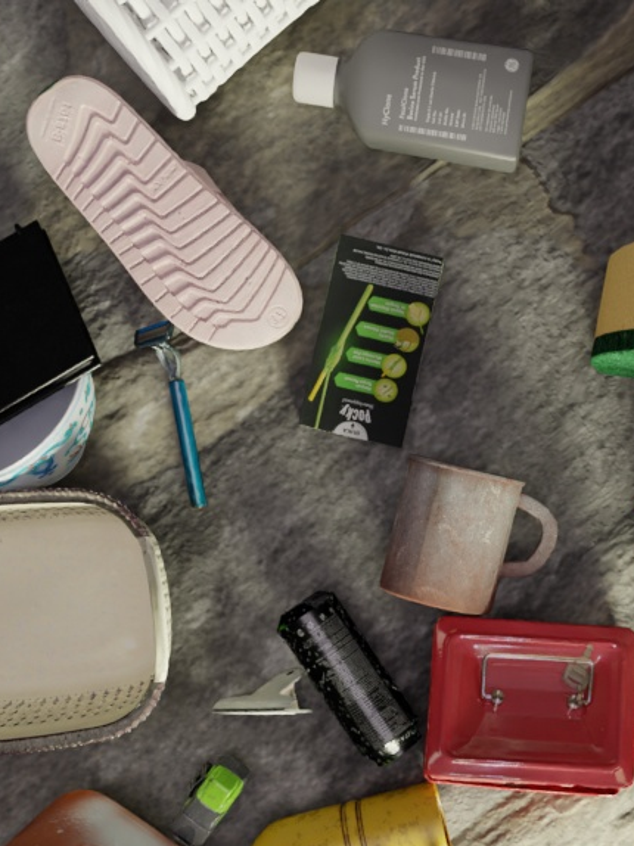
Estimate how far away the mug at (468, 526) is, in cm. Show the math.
Edge pixels: (393, 521), (549, 558)
Actual span parallel to the image plane: about 12.0 cm
Apparent span = sqrt((549 - 393)^2 + (558 - 521)^2) = 160 px
Focal length: about 1350 px
Depth = focal length * actual span / apparent span = 1350 * 12.0 / 160 = 101.2 cm
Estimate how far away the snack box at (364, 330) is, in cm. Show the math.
Edge pixels: (392, 246), (347, 438)
Actual span parallel to the image plane: about 15.1 cm
Apparent span = sqrt((392 - 347)^2 + (438 - 246)^2) = 197 px
Depth = focal length * actual span / apparent span = 1350 * 15.1 / 197 = 103.5 cm
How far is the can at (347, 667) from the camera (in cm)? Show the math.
Edge pixels: (300, 602), (403, 755)
Actual span parallel to the image plane: about 14.1 cm
Apparent span = sqrt((403 - 300)^2 + (755 - 602)^2) = 184 px
Depth = focal length * actual span / apparent span = 1350 * 14.1 / 184 = 103.5 cm
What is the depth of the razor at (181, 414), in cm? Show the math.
Edge pixels: (154, 322), (192, 505)
Actual span parallel to the image plane: about 14.3 cm
Apparent span = sqrt((192 - 154)^2 + (505 - 322)^2) = 187 px
Depth = focal length * actual span / apparent span = 1350 * 14.3 / 187 = 103.2 cm
